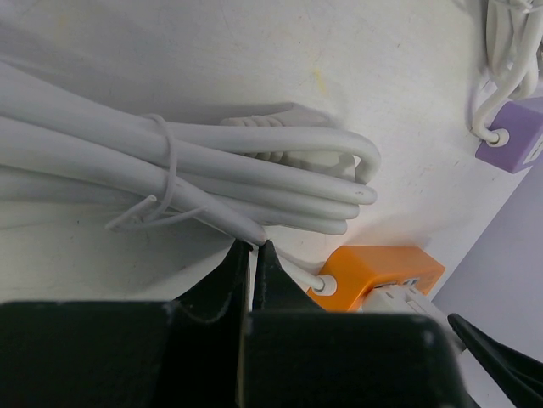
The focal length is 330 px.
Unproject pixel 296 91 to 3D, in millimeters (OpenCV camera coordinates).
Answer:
(10, -43, 124)

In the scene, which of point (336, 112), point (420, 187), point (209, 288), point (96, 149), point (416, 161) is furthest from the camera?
point (420, 187)

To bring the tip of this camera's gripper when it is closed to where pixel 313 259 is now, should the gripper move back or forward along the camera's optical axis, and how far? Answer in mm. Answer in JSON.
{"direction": "forward", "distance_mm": 59}

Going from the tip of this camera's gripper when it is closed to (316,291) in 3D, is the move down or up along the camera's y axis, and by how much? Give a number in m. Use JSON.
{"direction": "down", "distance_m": 0.037}

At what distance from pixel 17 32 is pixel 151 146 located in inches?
1.43

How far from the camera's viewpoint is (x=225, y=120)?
104 mm

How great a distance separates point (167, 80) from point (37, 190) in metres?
0.045

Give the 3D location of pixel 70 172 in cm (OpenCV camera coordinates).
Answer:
(-4.0, -0.7, 6.6)

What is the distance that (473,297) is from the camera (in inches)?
22.18

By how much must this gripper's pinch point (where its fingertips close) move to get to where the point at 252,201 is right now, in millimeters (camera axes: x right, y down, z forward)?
(1, -19, -51)

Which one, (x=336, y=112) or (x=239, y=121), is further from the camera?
(x=336, y=112)

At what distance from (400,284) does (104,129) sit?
0.226 meters

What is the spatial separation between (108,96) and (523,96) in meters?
0.222

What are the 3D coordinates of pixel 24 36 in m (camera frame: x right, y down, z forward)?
(-0.053, -0.037, 0.071)

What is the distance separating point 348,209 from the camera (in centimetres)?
11.6

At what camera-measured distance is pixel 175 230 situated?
0.127m

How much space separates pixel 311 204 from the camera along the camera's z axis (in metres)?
0.108

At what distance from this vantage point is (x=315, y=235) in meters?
0.193

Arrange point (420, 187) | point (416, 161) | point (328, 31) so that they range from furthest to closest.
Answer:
point (420, 187) → point (416, 161) → point (328, 31)

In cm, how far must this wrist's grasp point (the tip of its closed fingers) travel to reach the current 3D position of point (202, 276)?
3.0

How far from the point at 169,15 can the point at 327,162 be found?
65 mm

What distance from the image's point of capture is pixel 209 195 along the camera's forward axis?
0.288ft

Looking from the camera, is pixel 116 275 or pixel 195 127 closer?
pixel 195 127

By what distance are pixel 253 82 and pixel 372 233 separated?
163mm

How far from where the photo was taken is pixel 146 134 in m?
0.072

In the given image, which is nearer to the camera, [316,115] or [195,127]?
[195,127]

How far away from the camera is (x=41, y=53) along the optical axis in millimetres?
74
